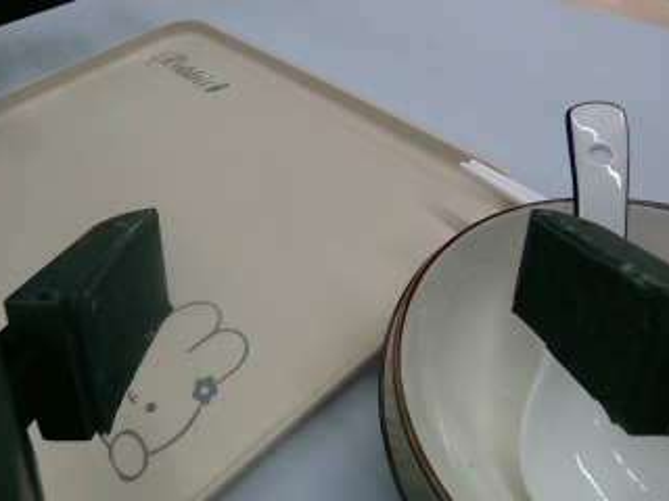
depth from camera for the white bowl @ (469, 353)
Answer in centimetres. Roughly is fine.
15 centimetres.

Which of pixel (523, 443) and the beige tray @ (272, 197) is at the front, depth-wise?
Pixel (523, 443).

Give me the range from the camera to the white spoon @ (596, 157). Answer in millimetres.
141 millimetres.

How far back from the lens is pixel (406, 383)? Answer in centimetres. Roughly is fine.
12 centimetres.

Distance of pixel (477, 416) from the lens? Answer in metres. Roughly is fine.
0.14 metres.

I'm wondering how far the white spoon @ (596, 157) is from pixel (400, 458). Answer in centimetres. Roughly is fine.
11 centimetres.

